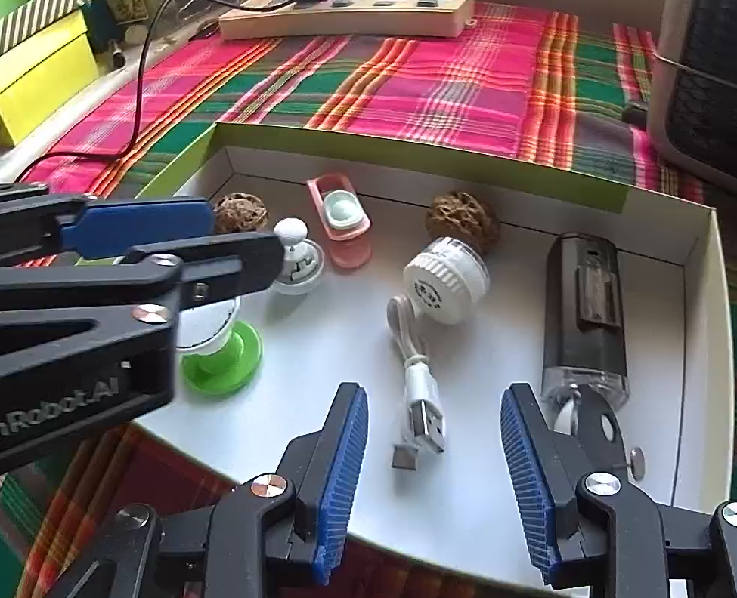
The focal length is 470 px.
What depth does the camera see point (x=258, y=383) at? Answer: 16.5 cm
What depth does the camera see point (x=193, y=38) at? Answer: 45.5 cm
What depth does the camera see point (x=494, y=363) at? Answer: 15.7 cm
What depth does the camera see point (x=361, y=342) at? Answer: 17.0 cm
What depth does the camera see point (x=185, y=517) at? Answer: 7.5 cm
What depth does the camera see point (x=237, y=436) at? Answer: 15.3 cm
